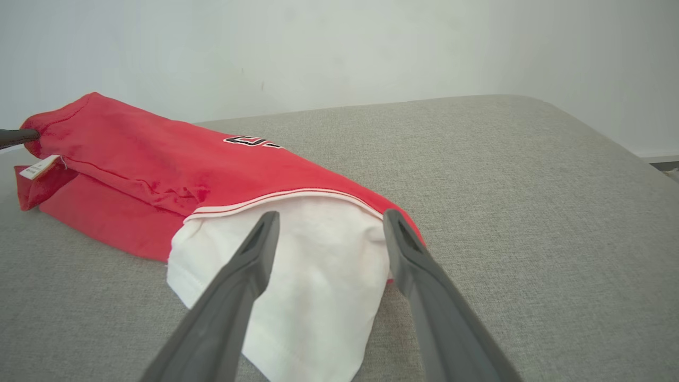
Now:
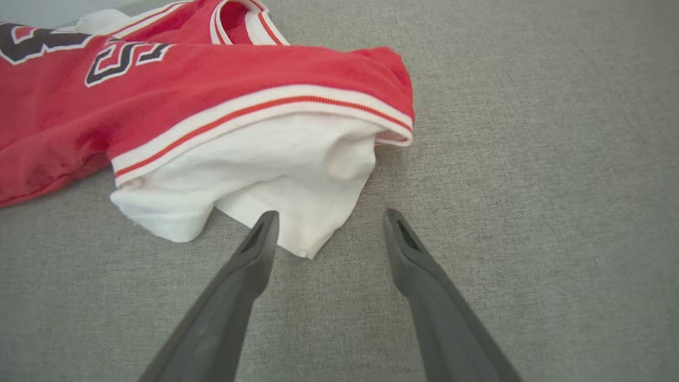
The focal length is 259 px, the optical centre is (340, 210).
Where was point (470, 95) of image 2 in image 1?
[464, 248]
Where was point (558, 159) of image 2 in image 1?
[550, 318]
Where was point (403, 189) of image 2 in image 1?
[409, 342]
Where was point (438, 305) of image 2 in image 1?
on the gripper
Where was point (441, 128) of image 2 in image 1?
hidden
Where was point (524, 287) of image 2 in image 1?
out of view
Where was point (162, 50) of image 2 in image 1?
moved
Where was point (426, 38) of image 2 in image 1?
[423, 191]
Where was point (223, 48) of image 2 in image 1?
moved
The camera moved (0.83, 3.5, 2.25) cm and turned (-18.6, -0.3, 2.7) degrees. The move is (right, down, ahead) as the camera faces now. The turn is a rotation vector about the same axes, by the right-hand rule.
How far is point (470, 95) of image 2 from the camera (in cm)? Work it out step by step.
Match in image 1: (464, 248)
Lens distortion: small
Without the rotation = (464, 248) rotated by (18.6, 0.3, -2.7) degrees = (466, 157)
Parallax in y = 157 − 95 = 62 px
Pixels from centre = 157 − 210 = -53 px
Depth = (focal length × move down − pixels from centre × move ahead) ÷ parallax = (259 × 3.5 − (-53) × 2.25) ÷ 62 = (906.5 − (-119.25)) ÷ 62 = 1025.75 ÷ 62 = 16.5 cm
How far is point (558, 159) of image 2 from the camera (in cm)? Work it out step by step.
Match in image 1: (550, 318)
Lens distortion: small
Without the rotation = (550, 318) rotated by (18.6, 0.3, -2.7) degrees = (540, 219)
Parallax in y = 219 − 159 = 60 px
Pixels from centre = 219 − 210 = 9 px
Depth = (focal length × move down − pixels from centre × move ahead) ÷ parallax = (259 × 3.5 − 9 × 2.25) ÷ 60 = (906.5 − 20.25) ÷ 60 = 886.25 ÷ 60 = 14.8 cm
